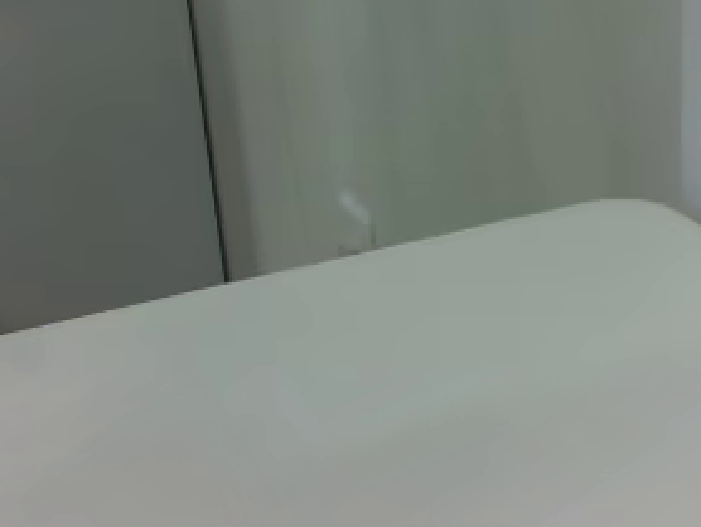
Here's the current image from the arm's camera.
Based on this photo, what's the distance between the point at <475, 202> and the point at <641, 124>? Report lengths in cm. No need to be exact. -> 33 cm
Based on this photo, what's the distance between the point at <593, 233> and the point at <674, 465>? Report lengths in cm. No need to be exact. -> 22 cm
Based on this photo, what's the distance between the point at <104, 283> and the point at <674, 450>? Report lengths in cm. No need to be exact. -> 180 cm
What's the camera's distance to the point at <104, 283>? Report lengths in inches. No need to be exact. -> 90 in
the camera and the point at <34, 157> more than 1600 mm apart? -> Yep
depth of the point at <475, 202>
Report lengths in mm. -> 1400 mm
